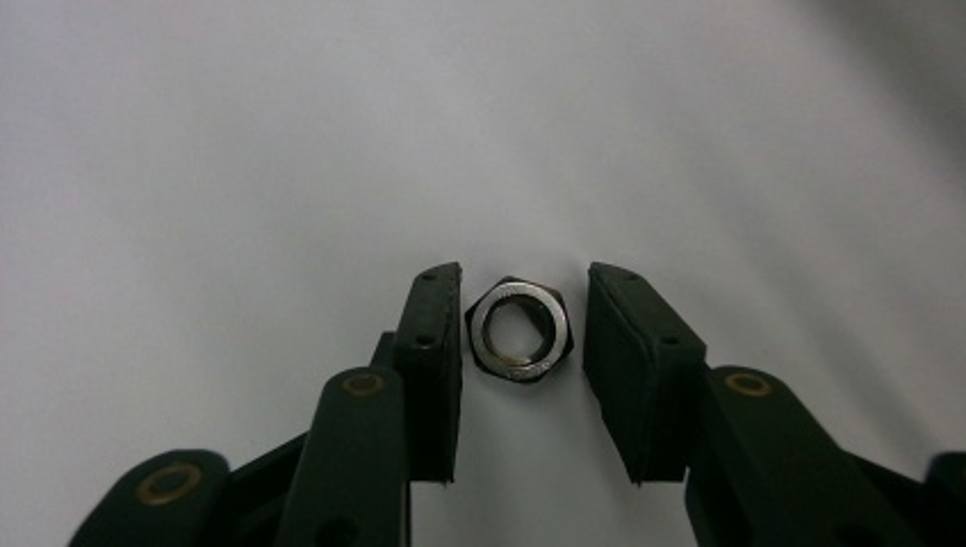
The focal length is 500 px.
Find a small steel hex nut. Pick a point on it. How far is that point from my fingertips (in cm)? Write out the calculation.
Where the fingertips would meet: at (521, 302), depth ≈ 11.2 cm
Small steel hex nut: at (534, 297), depth ≈ 8.8 cm
Ahead = object depth - fingertip depth = 8.8 - 11.2 = -2.4 cm
Right of the fingertips ≈ 0.0 cm
Down from the fingertips ≈ -0.2 cm
Distance = √(ahead² + right² + down²) = √((-2.4)² + 0.0² + (-0.2)²) = 2.4 cm
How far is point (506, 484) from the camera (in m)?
0.111
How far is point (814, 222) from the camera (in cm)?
11.4
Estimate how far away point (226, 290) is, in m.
0.118
